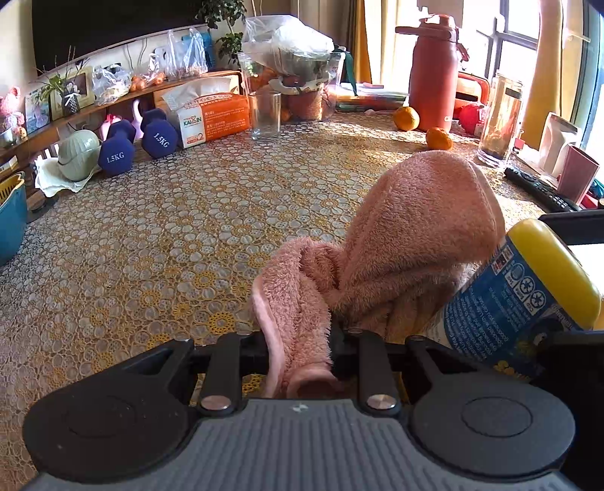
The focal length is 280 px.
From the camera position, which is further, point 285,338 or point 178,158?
point 178,158

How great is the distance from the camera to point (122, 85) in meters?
1.075

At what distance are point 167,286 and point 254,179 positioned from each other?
0.576ft

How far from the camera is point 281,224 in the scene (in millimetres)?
266

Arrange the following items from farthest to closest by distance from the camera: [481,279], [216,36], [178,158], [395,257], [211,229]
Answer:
[216,36] → [178,158] → [211,229] → [395,257] → [481,279]

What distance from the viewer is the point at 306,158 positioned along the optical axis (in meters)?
0.377

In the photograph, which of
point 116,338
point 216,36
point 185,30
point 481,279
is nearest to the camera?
point 481,279

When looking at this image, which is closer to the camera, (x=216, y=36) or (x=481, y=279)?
(x=481, y=279)

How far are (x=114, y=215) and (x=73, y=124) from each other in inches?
63.91

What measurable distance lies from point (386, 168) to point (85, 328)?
1.271 ft

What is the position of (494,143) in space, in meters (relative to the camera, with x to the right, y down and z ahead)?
(0.339, -0.188, 0.376)

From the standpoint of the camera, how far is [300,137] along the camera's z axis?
441 mm

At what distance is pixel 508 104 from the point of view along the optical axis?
31.2 centimetres

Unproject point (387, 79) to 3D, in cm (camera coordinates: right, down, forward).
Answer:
(54.0, -104.2, 141.9)

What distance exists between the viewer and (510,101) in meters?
0.307

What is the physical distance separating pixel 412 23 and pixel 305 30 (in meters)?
1.458

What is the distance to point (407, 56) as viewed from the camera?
4.562 feet

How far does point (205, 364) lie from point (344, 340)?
0.051 metres

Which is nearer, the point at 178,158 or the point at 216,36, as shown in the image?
the point at 178,158

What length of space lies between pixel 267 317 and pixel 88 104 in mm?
1855

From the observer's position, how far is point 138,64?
125.9 centimetres

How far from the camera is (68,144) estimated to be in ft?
1.040

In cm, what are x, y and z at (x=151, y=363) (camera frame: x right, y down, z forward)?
(-4.6, 3.5, 7.4)
